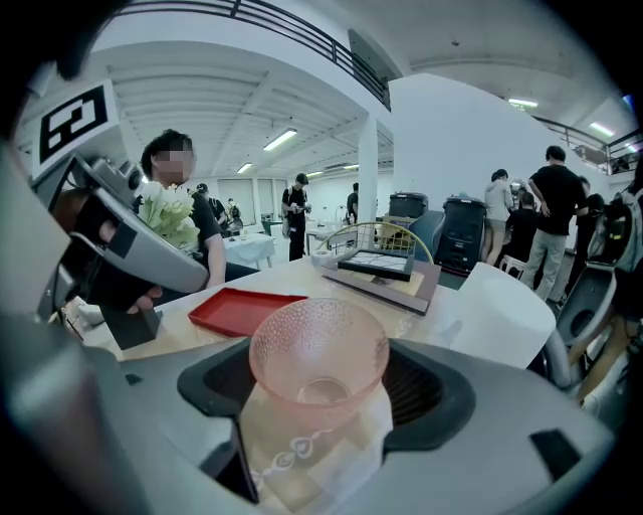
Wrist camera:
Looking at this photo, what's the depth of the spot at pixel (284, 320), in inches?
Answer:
I'd say 3.7 inches.
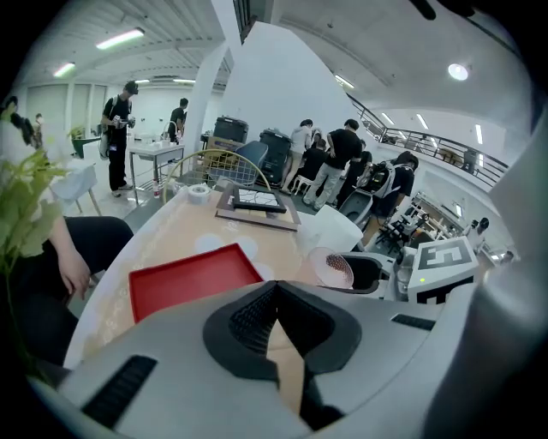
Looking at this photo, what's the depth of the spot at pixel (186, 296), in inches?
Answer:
I'd say 5.8 inches.
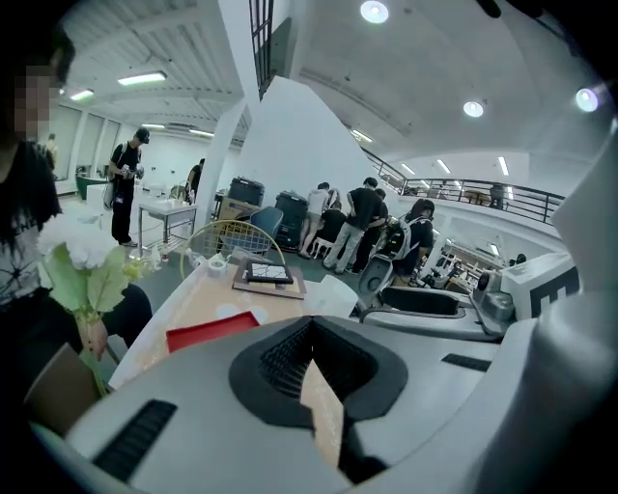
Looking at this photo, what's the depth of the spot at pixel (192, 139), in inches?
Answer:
I'd say 116.1 inches.
